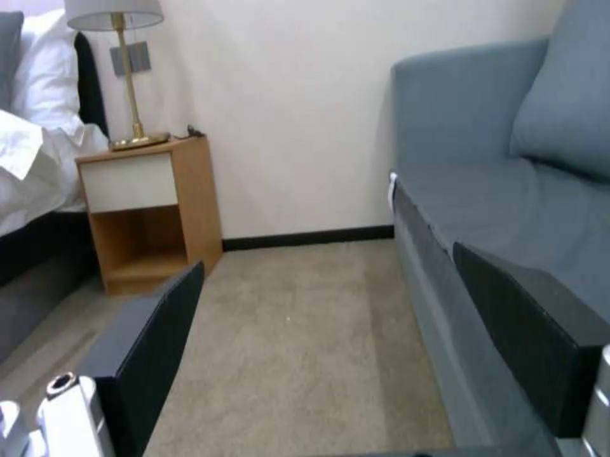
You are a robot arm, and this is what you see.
Prompt: Which sits closer to the camera, point x=445, y=25 or point x=386, y=232, in this frame? Return JSON.
Response: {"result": "point x=445, y=25"}

Prompt: Which sits closer to the camera, point x=98, y=169 or point x=596, y=290, in this frame? Return JSON.
Response: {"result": "point x=596, y=290"}

Prompt: Which sits closer to the camera, point x=86, y=207 or point x=363, y=324, in this frame? Return JSON.
Response: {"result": "point x=363, y=324"}

